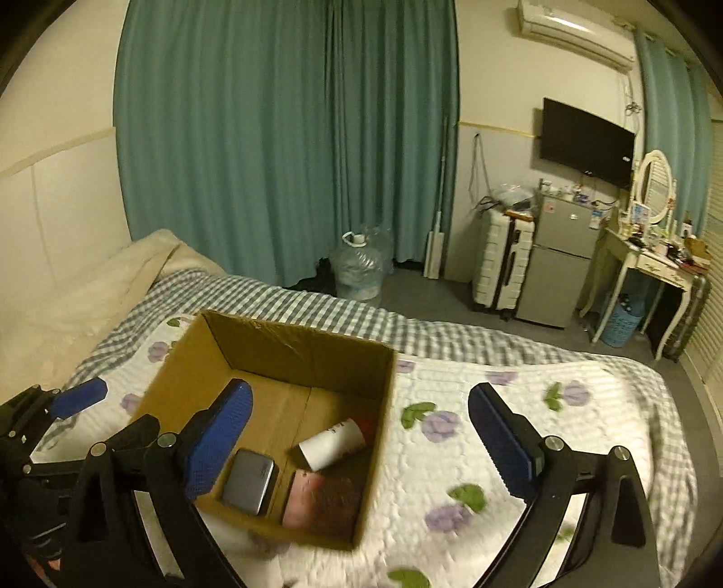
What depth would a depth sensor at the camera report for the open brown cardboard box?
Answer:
11.1 in
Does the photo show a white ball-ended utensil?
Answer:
Nope
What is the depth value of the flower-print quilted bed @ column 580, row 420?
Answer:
9.5 in
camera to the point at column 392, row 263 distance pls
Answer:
85.8 in
